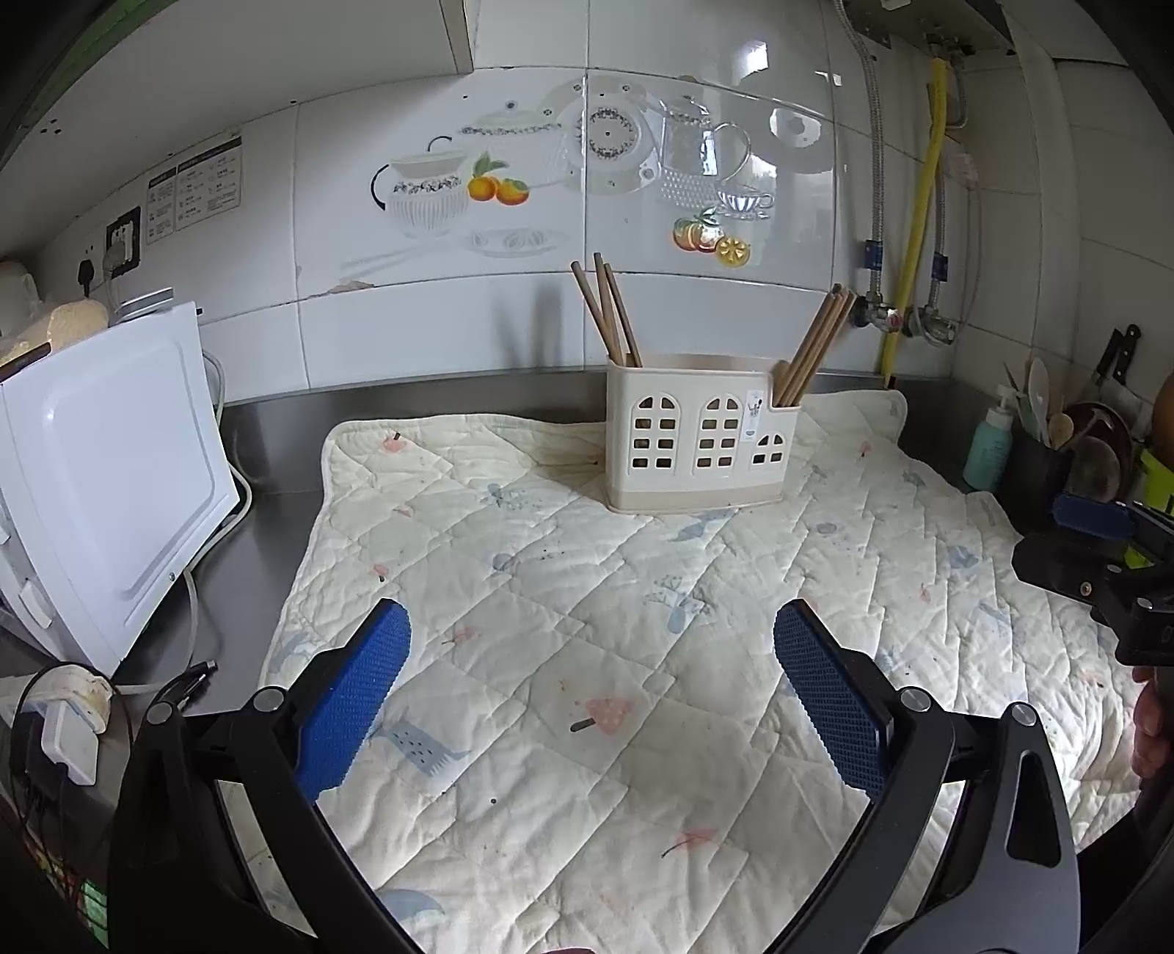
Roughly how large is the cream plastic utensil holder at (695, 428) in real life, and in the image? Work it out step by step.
Physical size: about 15.6 cm
Edge pixels: (702, 355), (702, 509)
Size in pixels = 509 - 355 = 154 px
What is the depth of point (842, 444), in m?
0.57
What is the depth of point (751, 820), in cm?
17.0
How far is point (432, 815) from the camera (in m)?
0.17
